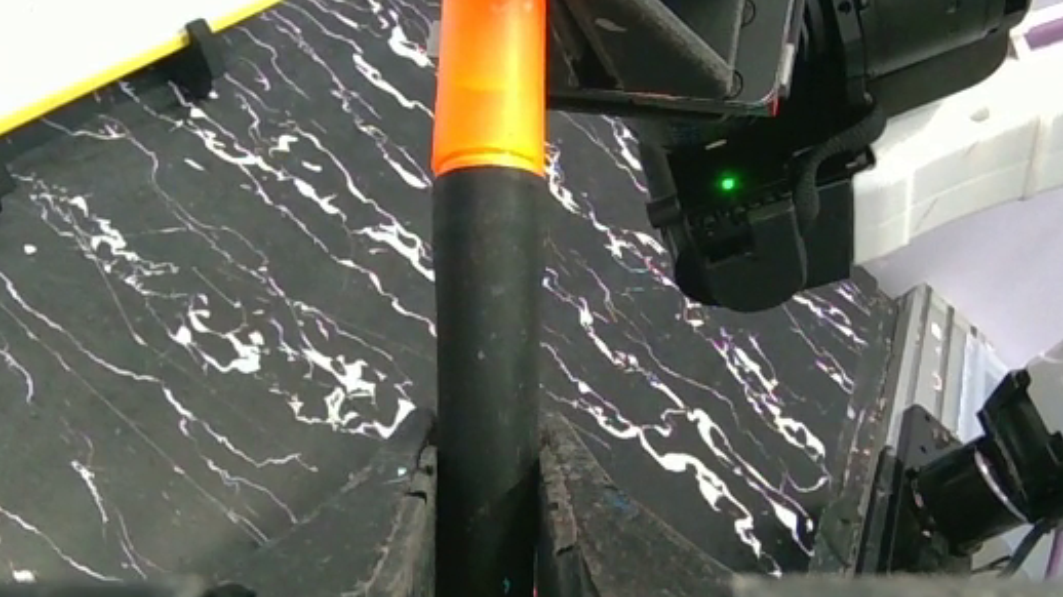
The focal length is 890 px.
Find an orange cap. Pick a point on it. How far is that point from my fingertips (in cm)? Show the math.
Where the fingertips would meet: pixel (487, 422), depth ≈ 14.9 cm
Orange cap: pixel (489, 113), depth ≈ 12.0 cm
Ahead = object depth - fingertip depth = 12.0 - 14.9 = -2.9 cm
Right of the fingertips ≈ 0.1 cm
Down from the fingertips ≈ -4.5 cm
Straight-line distance = √(ahead² + right² + down²) = √((-2.9)² + 0.1² + (-4.5)²) = 5.4 cm
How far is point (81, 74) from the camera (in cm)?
41.3
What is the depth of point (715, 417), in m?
0.567
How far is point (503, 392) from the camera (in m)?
0.125
